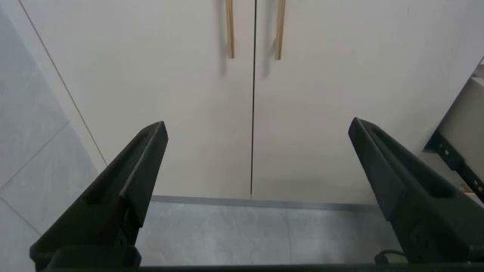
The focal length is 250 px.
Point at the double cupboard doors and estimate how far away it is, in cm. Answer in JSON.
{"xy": [341, 113], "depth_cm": 52.4}
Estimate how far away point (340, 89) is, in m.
0.49
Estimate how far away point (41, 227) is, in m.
0.51
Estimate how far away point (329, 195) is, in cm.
71.3
